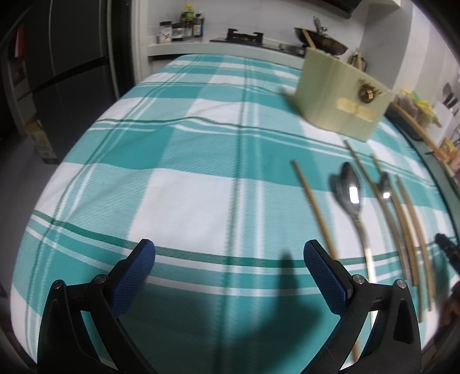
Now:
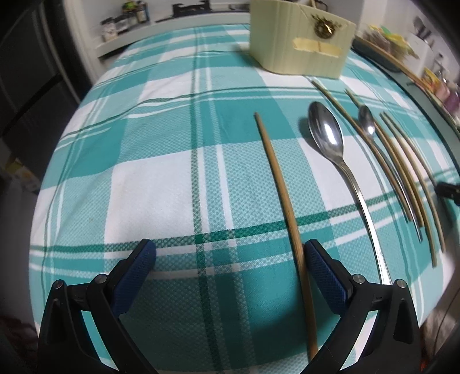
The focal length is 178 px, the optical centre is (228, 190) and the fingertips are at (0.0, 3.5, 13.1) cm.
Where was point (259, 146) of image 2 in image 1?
[293, 191]
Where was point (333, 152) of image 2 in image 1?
[352, 209]
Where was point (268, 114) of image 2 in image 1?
[305, 164]
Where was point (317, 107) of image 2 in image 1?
[347, 168]
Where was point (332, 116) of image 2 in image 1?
[356, 177]
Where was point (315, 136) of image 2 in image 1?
[340, 193]
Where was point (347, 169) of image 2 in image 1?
[361, 226]
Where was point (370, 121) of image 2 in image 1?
[387, 187]
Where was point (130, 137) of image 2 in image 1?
[174, 147]
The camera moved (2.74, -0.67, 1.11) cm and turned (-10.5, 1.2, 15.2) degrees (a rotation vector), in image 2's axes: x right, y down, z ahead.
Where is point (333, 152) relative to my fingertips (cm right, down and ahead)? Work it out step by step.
Same point in image 1: (352, 209)
Lens distortion: too large to triangulate
Depth: about 14.0 cm
Right of the camera: about 9.7 cm
Down from the camera: about -3.5 cm
Offset = (right, down, depth) - fingertips = (9.7, -3.5, 14.0) - (0.0, 3.5, 13.1) = (9.7, -7.0, 0.9) cm
Would closing now pinch that exact spot? no
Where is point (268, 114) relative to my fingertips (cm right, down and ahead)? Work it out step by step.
Same point in image 1: (305, 164)
Lens distortion: too large to triangulate
Depth: about 17.3 cm
Right of the camera: about 4.3 cm
Down from the camera: about -8.1 cm
Offset = (right, down, depth) - fingertips = (4.3, -8.1, 17.3) - (0.0, 3.5, 13.1) = (4.3, -11.6, 4.2) cm
Would closing now pinch that exact spot? no
